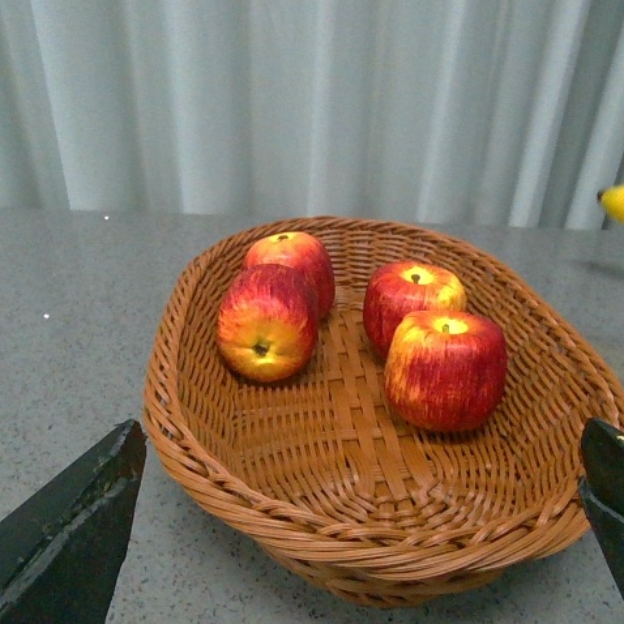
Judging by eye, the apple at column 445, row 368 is 27 cm from the camera.
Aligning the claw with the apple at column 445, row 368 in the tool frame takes 6 cm to the right and 9 cm down.
